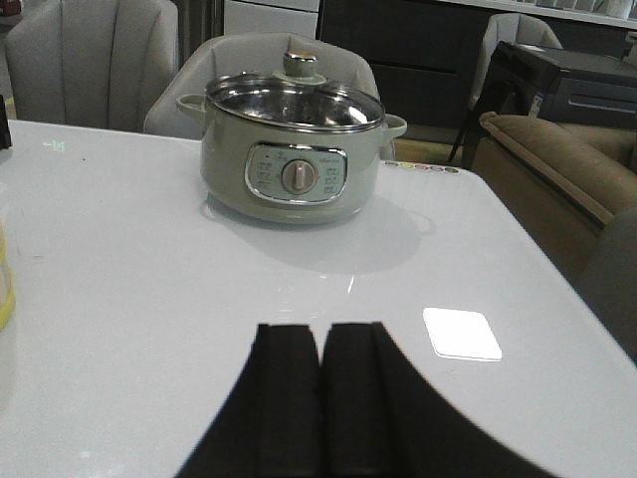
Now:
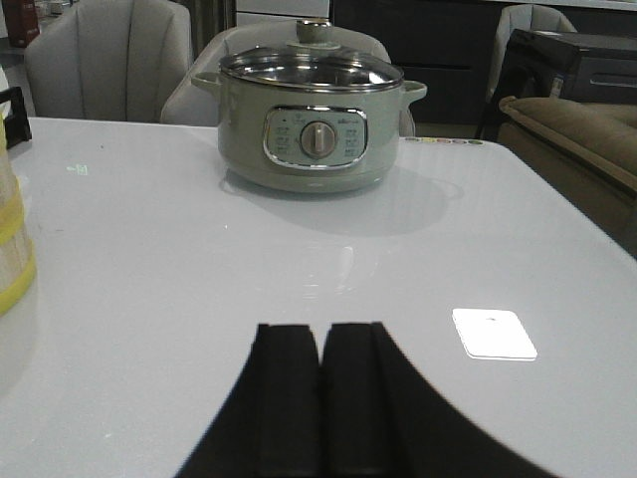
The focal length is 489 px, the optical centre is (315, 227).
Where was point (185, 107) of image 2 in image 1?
[169, 115]
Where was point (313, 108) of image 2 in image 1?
[295, 146]
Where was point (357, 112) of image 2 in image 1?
[338, 151]
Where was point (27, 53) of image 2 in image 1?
[9, 38]
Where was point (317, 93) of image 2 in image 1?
[299, 132]
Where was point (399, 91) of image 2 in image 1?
[380, 129]
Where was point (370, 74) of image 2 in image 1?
[353, 108]
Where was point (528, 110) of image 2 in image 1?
[506, 127]
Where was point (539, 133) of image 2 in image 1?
[516, 152]
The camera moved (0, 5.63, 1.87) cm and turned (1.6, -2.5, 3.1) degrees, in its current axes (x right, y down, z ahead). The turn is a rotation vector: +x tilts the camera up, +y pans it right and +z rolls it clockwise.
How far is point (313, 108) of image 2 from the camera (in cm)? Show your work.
In image 1: (295, 146)
Lens distortion: small
Corrected for the turn = (295, 146) rotated by (-1.6, 2.5, -3.1) degrees = (312, 161)
Disparity in y = 161 − 108 = 53 px
Pixels from centre = 161 − 227 = -66 px
Depth = (focal length × move down − pixels from centre × move ahead) / disparity = (489 × 5.63 − (-66) × 1.87) / 53 = (2753.07 − (-123.42)) / 53 = 2876.49 / 53 = 54.3 cm
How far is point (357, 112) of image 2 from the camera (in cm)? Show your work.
In image 1: (338, 151)
Lens distortion: small
Corrected for the turn = (338, 151) rotated by (-1.6, 2.5, -3.1) degrees = (356, 163)
Disparity in y = 163 − 112 = 51 px
Pixels from centre = 163 − 227 = -64 px
Depth = (focal length × move down − pixels from centre × move ahead) / disparity = (489 × 5.63 − (-64) × 1.87) / 51 = (2753.07 − (-119.68)) / 51 = 2872.75 / 51 = 56.3 cm
